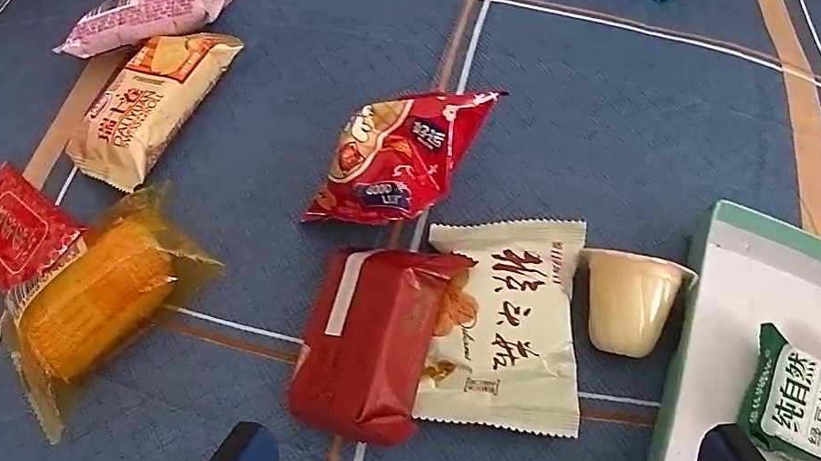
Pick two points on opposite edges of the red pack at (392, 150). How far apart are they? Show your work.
True size ≈ 4.7 cm
Endpoints: (347, 125), (448, 183)
Apparent size = sqrt((448 - 347)^2 + (183 - 125)^2) = 116 px
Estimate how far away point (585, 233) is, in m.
0.244
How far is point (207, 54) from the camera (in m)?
0.247
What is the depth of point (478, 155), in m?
0.257
